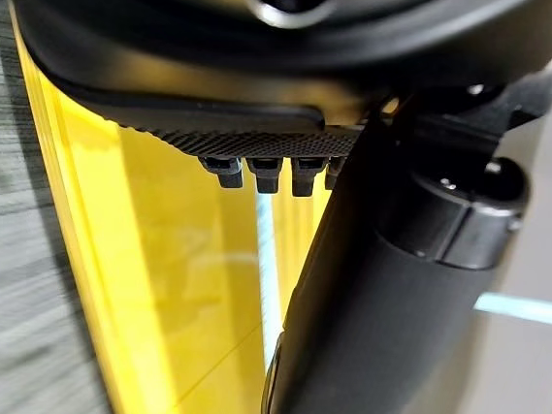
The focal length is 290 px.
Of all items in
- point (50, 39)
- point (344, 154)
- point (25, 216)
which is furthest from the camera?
point (25, 216)

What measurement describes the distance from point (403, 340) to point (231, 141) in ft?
0.242

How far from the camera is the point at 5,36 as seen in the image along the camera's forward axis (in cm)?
50.2

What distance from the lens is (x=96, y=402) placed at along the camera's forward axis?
2.359 feet

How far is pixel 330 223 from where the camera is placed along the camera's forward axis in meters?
0.071

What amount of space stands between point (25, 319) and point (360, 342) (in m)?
0.745

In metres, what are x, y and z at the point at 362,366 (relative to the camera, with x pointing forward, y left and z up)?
(0.073, -0.022, -0.041)

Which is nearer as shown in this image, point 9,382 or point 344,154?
point 344,154

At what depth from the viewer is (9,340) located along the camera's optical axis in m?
0.560

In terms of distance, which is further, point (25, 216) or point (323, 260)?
point (25, 216)

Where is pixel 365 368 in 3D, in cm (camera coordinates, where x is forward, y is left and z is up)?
(7.3, -2.3, -4.1)

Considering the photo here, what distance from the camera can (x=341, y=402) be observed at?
0.080m

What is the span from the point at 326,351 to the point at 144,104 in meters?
0.073

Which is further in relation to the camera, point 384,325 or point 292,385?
point 292,385

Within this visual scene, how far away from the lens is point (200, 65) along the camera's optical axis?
0.051 metres

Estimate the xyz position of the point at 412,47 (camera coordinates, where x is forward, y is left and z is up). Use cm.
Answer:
(4.5, -2.1, 2.5)

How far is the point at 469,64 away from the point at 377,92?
1.4 centimetres

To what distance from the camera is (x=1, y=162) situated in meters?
0.522

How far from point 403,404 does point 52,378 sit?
32.40 inches

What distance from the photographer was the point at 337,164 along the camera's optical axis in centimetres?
14.5

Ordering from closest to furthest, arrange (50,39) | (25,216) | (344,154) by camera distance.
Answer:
(50,39)
(344,154)
(25,216)

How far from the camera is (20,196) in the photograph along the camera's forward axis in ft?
1.810
